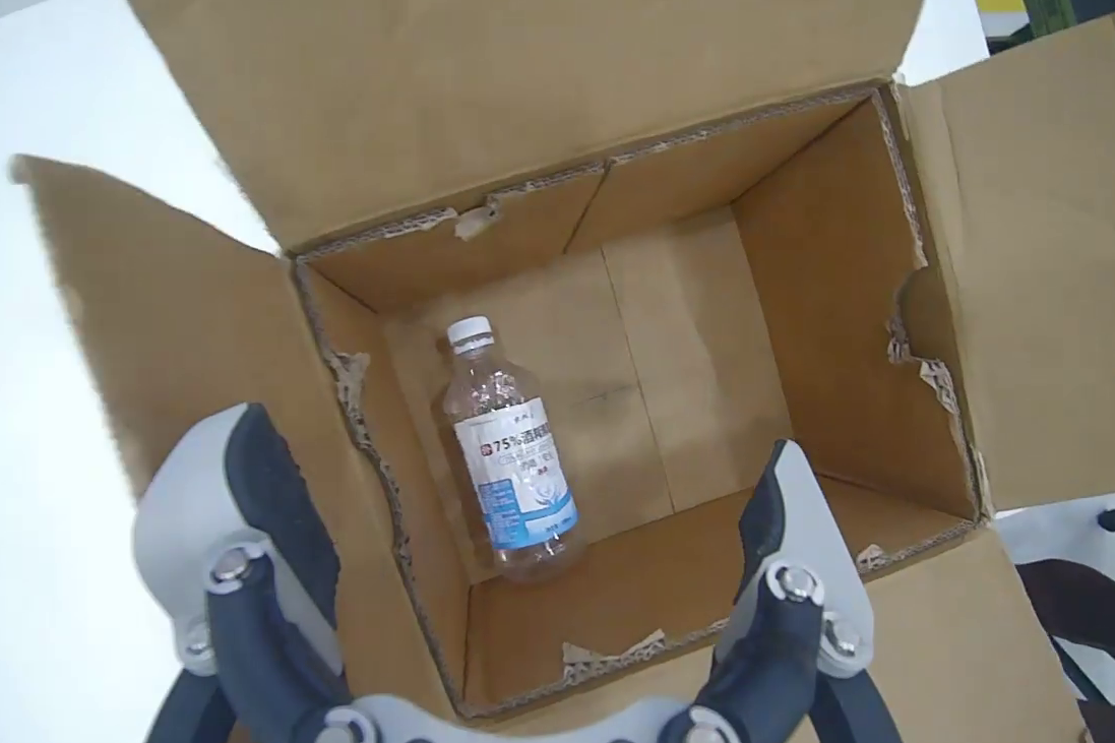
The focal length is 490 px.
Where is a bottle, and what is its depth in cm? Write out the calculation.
Location: (495, 411)
Edges: (464, 319), (551, 575)
Size in pixels = √((551 - 464)² + (575 - 319)²) = 270 px
Physical size ≈ 18.4 cm
Depth = focal length · physical size / size in pixels = 490 · 18.4 / 270 = 33.4 cm
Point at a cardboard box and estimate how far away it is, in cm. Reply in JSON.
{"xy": [621, 124], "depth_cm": 20.9}
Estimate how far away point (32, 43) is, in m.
0.328
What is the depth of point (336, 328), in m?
0.234
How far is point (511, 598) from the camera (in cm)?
33.9
